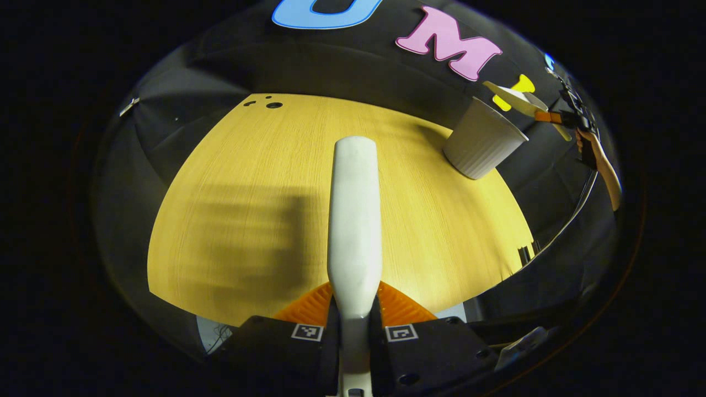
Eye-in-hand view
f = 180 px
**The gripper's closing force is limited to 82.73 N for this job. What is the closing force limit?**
The closing force is limited to 82.73 N.

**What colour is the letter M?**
Pink

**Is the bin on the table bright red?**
No, the bin on the table is grey.

**Give the depth of point (342, 147) relative to the camera. Answer in m. Roughly is fine. Number only.**
0.14

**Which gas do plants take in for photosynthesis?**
Carbon dioxide

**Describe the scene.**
A gripper holds a pale, handle-like object over a wooden table with a grey bin on it. Another robot gripper is visible on the right, and large colourful letters decorate the dark backdrop.

**is the garbage bin @ (482, 144) nearer to camera compared to the spot @ (354, 209)**
nope

